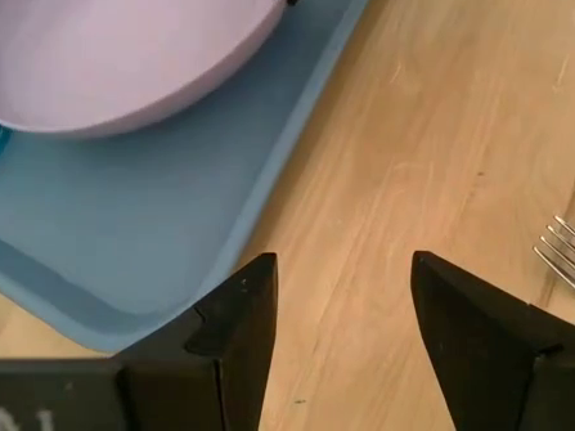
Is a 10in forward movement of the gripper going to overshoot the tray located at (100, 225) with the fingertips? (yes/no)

yes

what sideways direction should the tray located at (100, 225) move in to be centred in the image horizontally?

right

